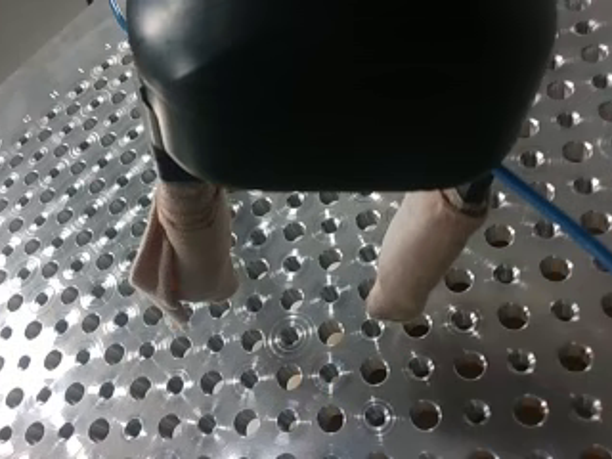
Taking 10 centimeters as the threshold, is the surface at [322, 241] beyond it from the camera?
Yes
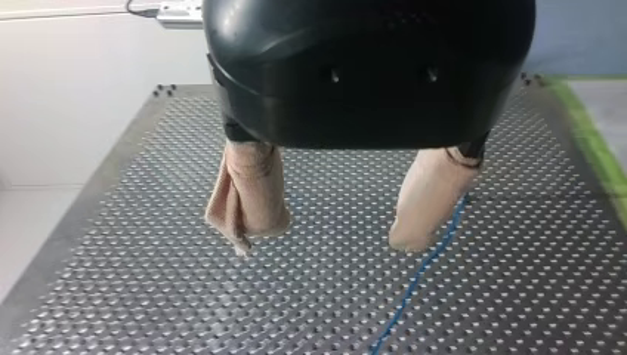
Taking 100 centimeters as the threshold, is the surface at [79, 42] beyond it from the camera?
Yes
